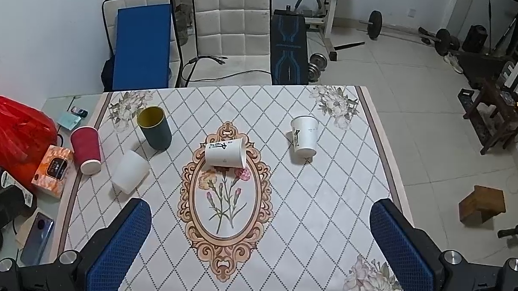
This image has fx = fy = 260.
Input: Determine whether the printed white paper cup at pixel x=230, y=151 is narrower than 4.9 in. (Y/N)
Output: Y
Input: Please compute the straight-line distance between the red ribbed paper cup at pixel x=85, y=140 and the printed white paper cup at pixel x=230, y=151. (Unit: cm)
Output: Around 39.4 cm, point to point.
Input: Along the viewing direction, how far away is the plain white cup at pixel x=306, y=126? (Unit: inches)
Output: Approximately 24.9 in.
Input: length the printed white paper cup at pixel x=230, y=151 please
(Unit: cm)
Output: My estimate is 9.5 cm.
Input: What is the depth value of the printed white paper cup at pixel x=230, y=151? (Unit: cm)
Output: About 58.3 cm from the camera.
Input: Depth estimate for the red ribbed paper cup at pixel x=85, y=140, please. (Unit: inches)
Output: Roughly 22.8 in.
